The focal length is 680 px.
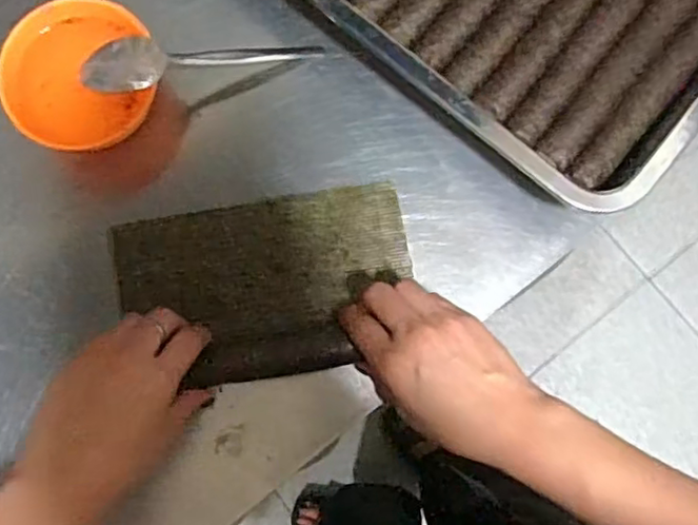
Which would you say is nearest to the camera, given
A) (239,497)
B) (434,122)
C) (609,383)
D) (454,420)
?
(454,420)

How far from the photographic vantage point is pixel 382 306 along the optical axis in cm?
41.0

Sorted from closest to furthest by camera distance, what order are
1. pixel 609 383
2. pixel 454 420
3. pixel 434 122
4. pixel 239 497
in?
pixel 454 420
pixel 239 497
pixel 434 122
pixel 609 383

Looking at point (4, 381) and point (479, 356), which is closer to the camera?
point (479, 356)

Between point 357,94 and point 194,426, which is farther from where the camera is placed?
point 357,94

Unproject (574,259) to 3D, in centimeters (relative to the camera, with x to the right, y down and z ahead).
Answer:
(42.8, -0.4, 133.3)

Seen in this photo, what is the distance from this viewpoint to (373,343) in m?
0.398

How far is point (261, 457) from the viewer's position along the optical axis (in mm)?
453

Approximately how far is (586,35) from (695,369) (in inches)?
40.14

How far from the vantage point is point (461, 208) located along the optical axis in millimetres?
489

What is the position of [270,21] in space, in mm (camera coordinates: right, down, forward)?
(-60, -180, 516)

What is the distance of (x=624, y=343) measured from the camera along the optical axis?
132.8 cm

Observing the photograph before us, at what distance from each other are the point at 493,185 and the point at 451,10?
4.94 inches

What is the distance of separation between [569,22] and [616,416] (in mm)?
1013

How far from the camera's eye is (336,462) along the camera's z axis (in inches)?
49.35

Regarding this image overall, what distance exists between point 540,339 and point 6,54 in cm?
108.9

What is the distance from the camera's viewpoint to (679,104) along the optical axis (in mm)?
480

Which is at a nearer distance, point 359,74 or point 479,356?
point 479,356

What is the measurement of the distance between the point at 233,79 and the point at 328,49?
7.4 cm

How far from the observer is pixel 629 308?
1.338 meters

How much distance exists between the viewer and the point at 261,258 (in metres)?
0.477

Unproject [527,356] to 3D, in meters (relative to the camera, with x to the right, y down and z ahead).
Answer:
(0.336, 0.179, 1.305)

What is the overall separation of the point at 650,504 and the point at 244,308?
0.886 ft
